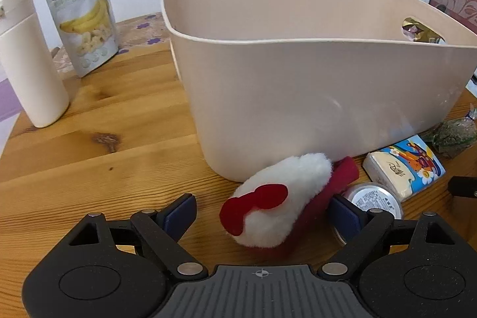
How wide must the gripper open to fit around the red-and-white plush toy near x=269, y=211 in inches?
Approximately 1.6 inches.
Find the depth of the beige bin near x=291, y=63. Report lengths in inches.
Approximately 3.8 inches.
